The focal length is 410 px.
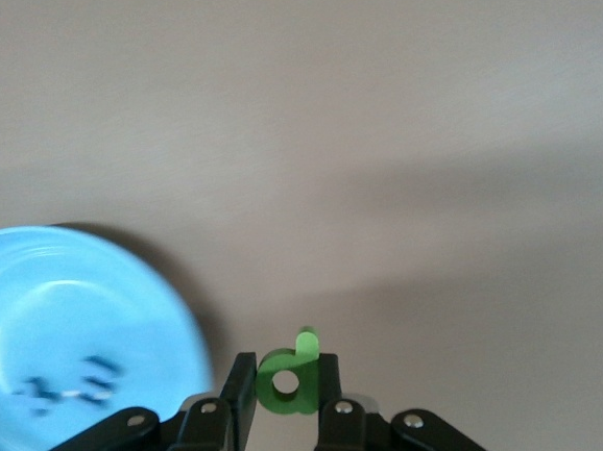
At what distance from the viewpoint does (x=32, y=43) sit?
25.4 cm

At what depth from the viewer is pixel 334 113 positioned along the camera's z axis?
25.1 centimetres

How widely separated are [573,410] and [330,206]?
21.9 cm

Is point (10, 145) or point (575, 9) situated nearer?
point (575, 9)

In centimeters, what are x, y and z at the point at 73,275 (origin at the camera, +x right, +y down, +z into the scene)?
(-14.9, 3.3, 26.5)

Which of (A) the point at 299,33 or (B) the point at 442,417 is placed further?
(B) the point at 442,417

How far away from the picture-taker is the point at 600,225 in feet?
0.825

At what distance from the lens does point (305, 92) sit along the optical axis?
0.250 meters

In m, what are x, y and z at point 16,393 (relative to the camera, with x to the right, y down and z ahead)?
(-0.198, 0.117, 0.279)

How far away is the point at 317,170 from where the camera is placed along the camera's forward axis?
10.06 inches

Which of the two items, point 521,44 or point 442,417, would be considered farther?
point 442,417

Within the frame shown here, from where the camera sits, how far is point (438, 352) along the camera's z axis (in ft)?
0.874

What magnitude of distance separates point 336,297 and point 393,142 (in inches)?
4.17

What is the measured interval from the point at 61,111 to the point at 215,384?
0.205 meters

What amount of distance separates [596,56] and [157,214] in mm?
287

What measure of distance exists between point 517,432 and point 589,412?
5.0 cm

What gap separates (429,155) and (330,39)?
3.66 inches

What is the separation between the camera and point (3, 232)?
0.240 m

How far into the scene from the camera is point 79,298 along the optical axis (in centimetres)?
26.8

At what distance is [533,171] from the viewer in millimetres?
249

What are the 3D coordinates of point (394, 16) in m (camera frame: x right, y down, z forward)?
(0.056, -0.125, 0.242)
